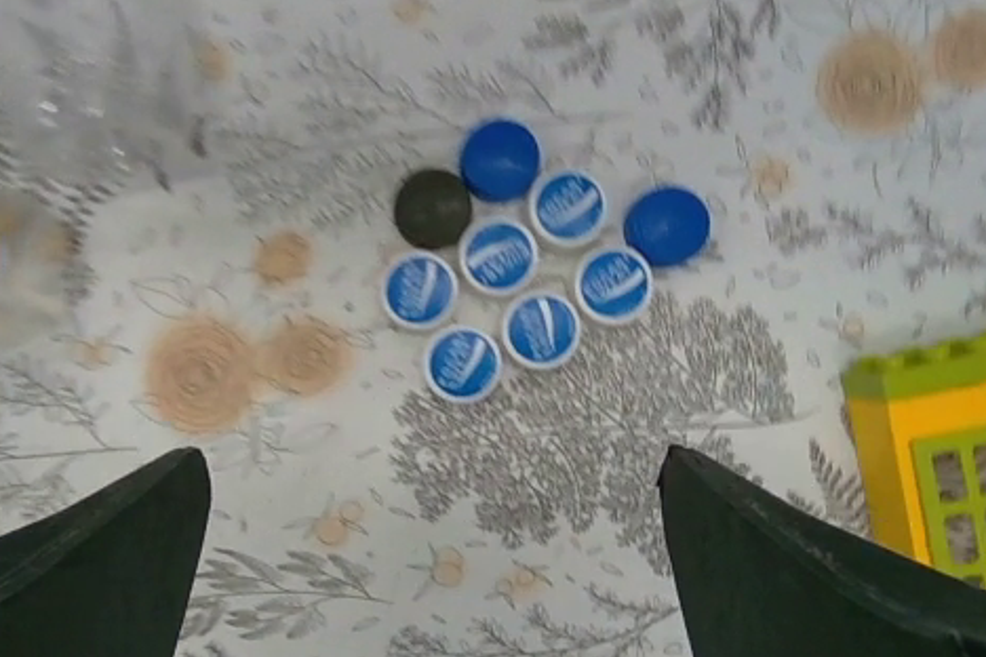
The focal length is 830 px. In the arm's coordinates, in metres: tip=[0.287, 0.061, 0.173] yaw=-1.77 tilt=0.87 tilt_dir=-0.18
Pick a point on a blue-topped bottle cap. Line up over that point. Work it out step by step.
Blue-topped bottle cap: pixel (462, 363)
Where the gripper would land: (454, 410)
Error right in the image ~ 0.003 m
Error up in the image ~ 0.018 m
Image right, in the arm's axes = (cos(yaw), sin(yaw)) = (cos(-1.77), sin(-1.77)) = (-0.198, -0.980)
Image up, in the arm's axes = (-sin(yaw), cos(yaw)) = (0.980, -0.198)
Move = error right * image right + error up * image up = 0.003 * (-0.198, -0.980) + 0.018 * (0.980, -0.198) = (0.017, -0.007) m
Goal = tip + move = (0.287, 0.061) + (0.017, -0.007) = (0.304, 0.054) m
Distance to move = sqrt(0.017**2 + (-0.007)**2) = 0.018 m
Lined up already (within 0.02 m)? 0.018 < 0.02, so yes
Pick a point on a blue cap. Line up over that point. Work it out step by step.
Blue cap: pixel (498, 158)
Where the gripper would land: (454, 410)
Error right in the image ~ 0.016 m
Error up in the image ~ 0.093 m
Image right, in the arm's axes = (cos(yaw), sin(yaw)) = (cos(-1.77), sin(-1.77)) = (-0.198, -0.980)
Image up, in the arm's axes = (-sin(yaw), cos(yaw)) = (0.980, -0.198)
Move = error right * image right + error up * image up = 0.016 * (-0.198, -0.980) + 0.093 * (0.980, -0.198) = (0.088, -0.034) m
Goal = tip + move = (0.287, 0.061) + (0.088, -0.034) = (0.375, 0.027) m
Distance to move = sqrt(0.088**2 + (-0.034)**2) = 0.094 m
Lined up already (within 0.02 m)? 0.094 >= 0.02, so no
